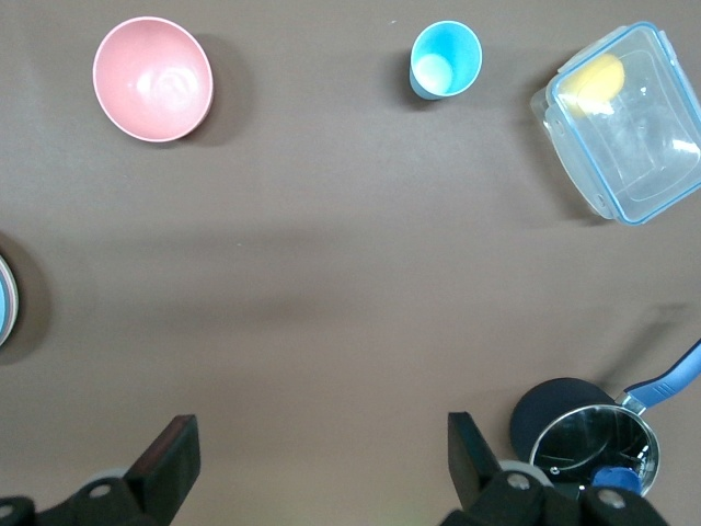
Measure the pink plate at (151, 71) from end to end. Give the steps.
Physical span ≈ 13.6 cm
Endpoints: (111, 120), (194, 38)
Span in pixels = √((194 - 111)² + (120 - 38)²) = 117 px
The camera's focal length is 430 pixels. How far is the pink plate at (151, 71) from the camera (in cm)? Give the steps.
Distance = focal length · physical span / span in pixels = 430 · 13.6 / 117 = 50.0 cm
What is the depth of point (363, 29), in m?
0.524
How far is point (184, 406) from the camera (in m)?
0.614
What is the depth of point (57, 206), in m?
0.557
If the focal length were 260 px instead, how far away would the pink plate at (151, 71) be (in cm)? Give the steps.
Distance = focal length · physical span / span in pixels = 260 · 13.6 / 117 = 30.2 cm
